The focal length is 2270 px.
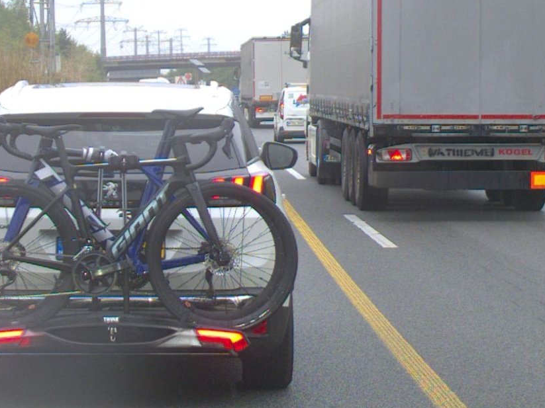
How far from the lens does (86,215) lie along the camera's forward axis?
33.6 feet

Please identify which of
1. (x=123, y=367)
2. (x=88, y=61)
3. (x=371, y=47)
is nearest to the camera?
(x=123, y=367)

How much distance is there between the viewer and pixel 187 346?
990 cm

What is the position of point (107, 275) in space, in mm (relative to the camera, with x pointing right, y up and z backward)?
(-726, -313, -9981)

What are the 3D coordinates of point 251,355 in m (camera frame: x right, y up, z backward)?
(-0.09, -0.66, -10.02)

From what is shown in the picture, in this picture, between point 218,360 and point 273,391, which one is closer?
point 218,360

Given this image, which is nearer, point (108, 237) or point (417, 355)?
point (108, 237)

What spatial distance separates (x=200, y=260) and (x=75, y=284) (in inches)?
23.7

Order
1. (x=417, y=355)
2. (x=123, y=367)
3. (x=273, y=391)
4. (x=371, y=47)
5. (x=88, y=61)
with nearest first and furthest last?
(x=123, y=367) → (x=273, y=391) → (x=417, y=355) → (x=371, y=47) → (x=88, y=61)

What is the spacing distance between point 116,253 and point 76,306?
19.7 inches

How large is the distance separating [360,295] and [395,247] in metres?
5.30

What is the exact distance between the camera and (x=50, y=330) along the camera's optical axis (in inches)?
393

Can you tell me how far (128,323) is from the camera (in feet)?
33.0

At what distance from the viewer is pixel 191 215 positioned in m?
9.95

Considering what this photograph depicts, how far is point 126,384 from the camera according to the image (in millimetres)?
9922

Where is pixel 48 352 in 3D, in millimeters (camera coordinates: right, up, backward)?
(-978, -648, -9931)

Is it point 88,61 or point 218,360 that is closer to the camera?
point 218,360

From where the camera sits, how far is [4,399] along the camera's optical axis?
9.99 metres

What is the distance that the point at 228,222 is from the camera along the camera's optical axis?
10648 mm

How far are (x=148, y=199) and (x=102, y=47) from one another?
2173 inches

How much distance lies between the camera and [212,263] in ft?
35.0

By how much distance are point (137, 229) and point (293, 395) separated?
3.79ft

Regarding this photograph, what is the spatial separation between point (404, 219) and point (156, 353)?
56.0 ft
